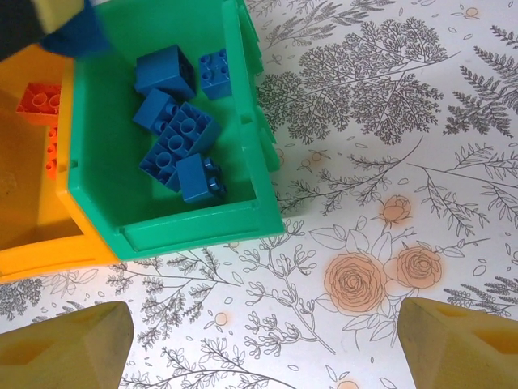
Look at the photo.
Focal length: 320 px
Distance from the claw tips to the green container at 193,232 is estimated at 12 centimeters.
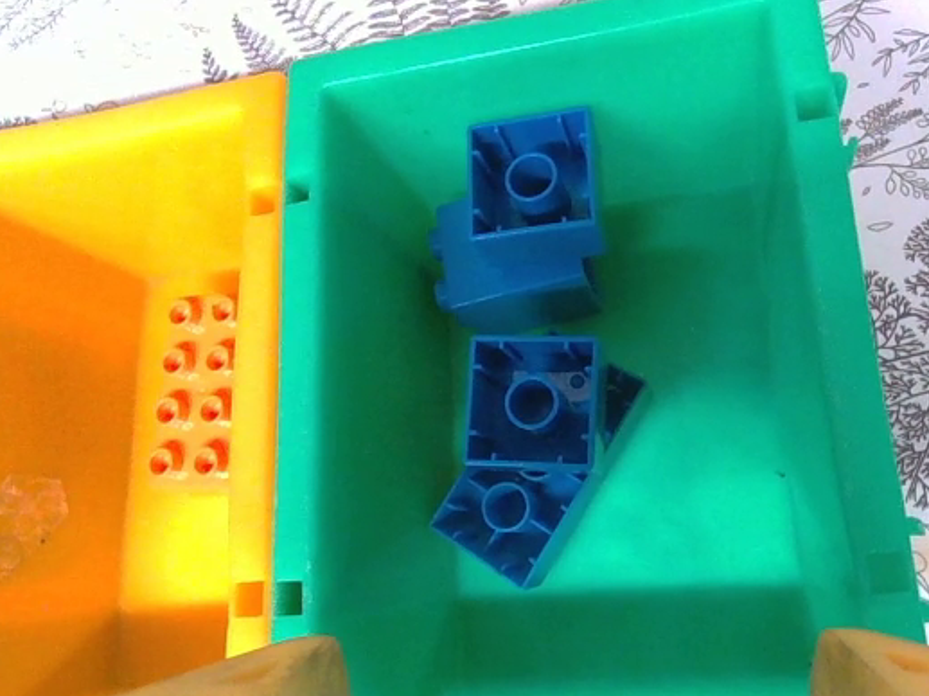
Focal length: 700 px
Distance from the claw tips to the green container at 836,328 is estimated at 8 centimeters.
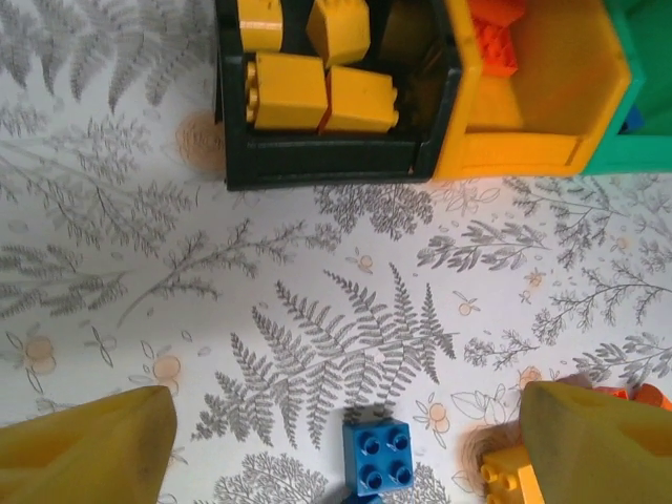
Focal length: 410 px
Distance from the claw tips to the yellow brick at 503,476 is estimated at 18 centimeters.
